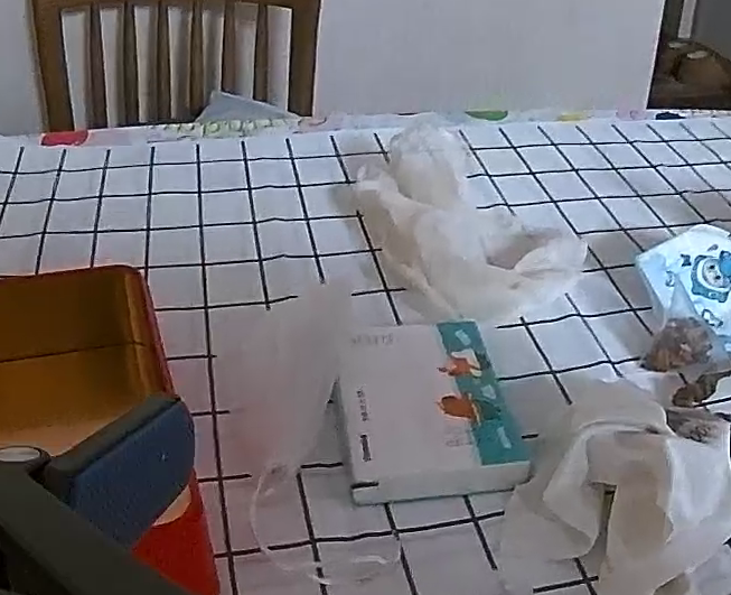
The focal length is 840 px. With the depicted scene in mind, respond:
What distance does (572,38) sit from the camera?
4.866 feet

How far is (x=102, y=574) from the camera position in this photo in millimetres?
75

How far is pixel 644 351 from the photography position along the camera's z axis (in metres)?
0.489

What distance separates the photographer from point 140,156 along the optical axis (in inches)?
26.36

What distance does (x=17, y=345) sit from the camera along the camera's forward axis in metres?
0.442

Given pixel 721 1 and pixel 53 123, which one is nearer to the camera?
pixel 53 123

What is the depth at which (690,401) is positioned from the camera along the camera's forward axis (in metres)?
0.438

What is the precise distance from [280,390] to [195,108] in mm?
925

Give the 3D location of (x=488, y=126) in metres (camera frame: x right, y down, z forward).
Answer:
(0.110, -0.154, 0.741)

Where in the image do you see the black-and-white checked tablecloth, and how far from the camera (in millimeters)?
(205,214), 599 millimeters

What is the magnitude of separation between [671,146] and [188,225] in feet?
1.441

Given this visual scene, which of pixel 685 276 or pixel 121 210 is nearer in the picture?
pixel 685 276

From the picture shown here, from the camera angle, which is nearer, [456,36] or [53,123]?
[53,123]

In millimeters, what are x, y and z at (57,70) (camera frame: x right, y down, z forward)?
(-490, -341, 1219)

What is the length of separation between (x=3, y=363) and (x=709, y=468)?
0.371 m

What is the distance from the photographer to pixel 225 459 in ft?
1.351

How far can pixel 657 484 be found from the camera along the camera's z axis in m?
0.341

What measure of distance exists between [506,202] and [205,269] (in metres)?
0.236
